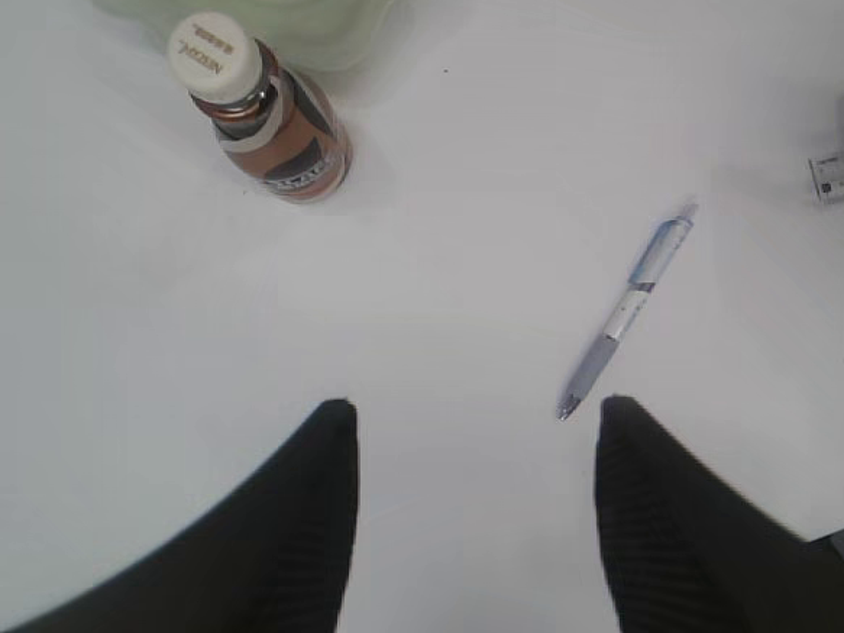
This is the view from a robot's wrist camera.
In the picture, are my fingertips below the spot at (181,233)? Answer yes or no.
Yes.
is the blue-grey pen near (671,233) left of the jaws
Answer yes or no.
No.
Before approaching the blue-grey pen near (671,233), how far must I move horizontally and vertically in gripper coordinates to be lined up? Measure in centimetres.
11.7 to the right / 6.2 down
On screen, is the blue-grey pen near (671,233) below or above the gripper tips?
Above.
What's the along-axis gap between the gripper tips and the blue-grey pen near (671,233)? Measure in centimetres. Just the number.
29.7
